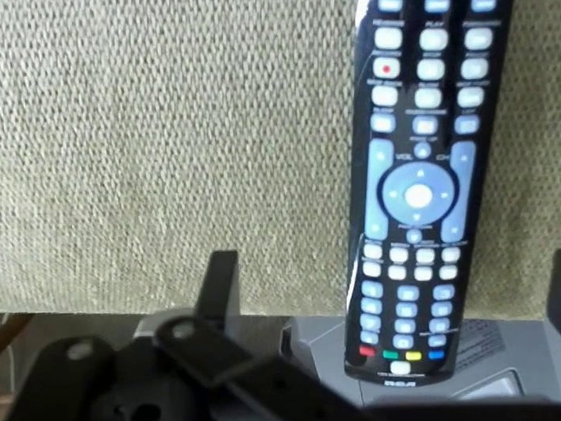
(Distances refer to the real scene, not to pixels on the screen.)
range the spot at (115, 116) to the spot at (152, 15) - 0.04 m
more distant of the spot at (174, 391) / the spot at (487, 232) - the spot at (487, 232)
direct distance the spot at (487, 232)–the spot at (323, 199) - 0.07 m
